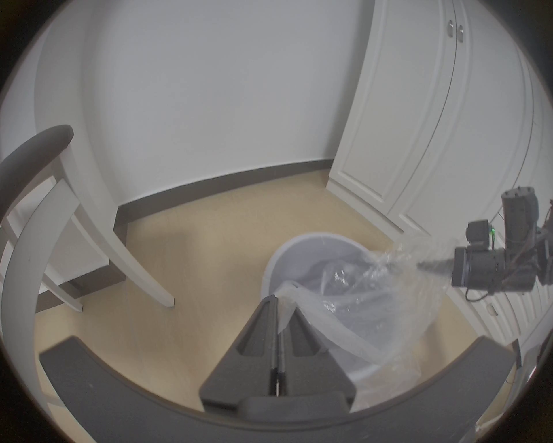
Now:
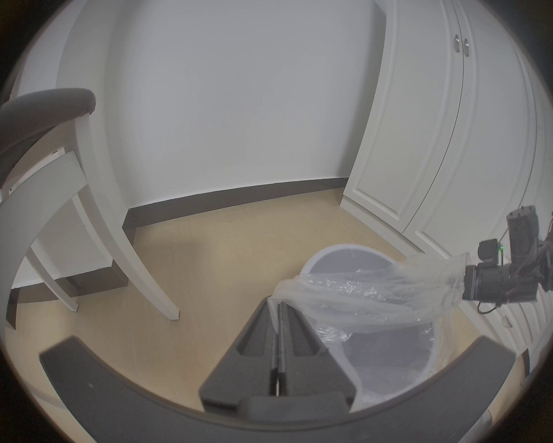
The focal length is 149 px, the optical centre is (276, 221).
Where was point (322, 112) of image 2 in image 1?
[306, 94]
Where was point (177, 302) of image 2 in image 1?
[172, 291]
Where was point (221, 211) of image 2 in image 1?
[208, 199]
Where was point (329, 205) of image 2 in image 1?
[315, 187]
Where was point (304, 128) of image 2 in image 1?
[288, 111]
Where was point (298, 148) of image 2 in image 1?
[282, 132]
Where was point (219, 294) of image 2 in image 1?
[210, 280]
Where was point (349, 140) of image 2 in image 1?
[335, 121]
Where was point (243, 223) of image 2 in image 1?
[229, 211]
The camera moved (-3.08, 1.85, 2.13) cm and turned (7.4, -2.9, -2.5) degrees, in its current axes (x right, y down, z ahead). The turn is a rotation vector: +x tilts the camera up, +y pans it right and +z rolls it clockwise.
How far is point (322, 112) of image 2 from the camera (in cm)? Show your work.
Match in image 1: (306, 94)
Lens distortion: too large to triangulate
Estimated depth ≈ 66.5 cm
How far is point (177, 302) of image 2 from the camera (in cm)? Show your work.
Match in image 1: (172, 291)
Lens distortion: too large to triangulate
Estimated depth ≈ 31.8 cm
